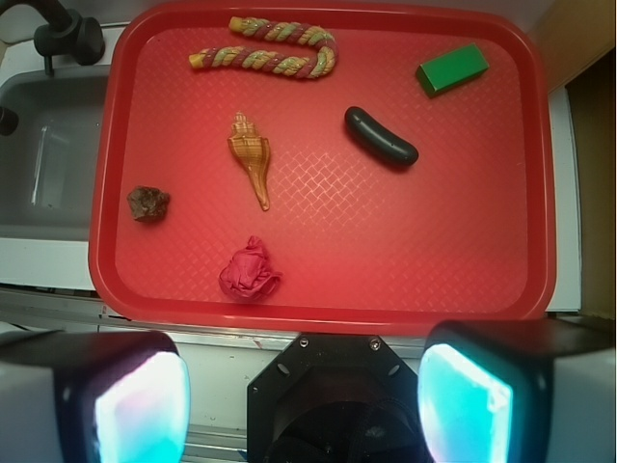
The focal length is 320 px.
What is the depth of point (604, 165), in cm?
26.1
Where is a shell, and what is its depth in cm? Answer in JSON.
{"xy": [252, 157], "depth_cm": 27.6}
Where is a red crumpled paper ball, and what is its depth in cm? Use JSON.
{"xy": [249, 271], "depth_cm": 24.9}
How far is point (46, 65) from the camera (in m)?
0.319
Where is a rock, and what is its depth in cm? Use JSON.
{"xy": [149, 203], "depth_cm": 27.2}
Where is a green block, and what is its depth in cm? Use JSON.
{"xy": [452, 70], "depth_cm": 28.9}
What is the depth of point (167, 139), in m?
0.306
